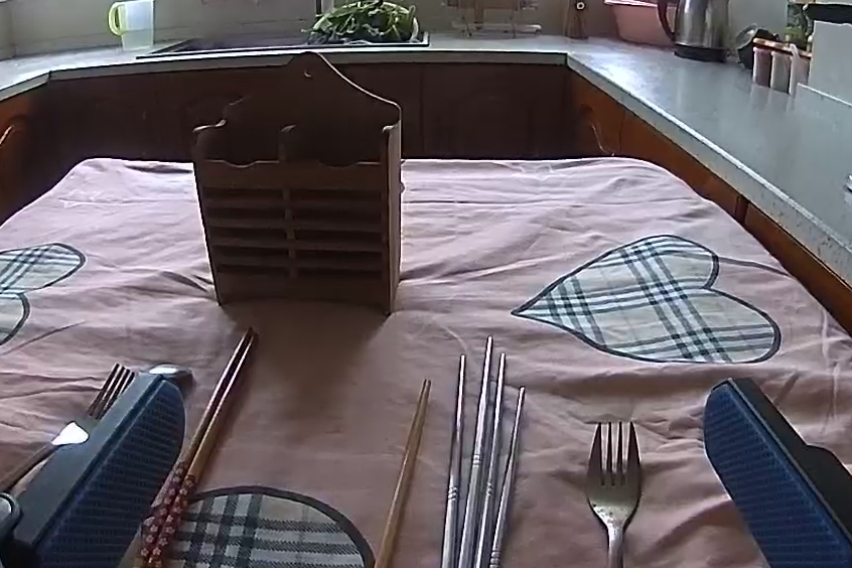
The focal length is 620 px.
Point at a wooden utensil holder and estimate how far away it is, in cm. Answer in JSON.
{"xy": [297, 173], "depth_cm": 42.5}
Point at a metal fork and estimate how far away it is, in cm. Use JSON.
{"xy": [616, 464], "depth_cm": 29.4}
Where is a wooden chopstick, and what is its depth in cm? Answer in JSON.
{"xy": [409, 459], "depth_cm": 30.7}
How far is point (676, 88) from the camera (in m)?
1.07
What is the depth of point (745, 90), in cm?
109.8
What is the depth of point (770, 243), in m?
0.58
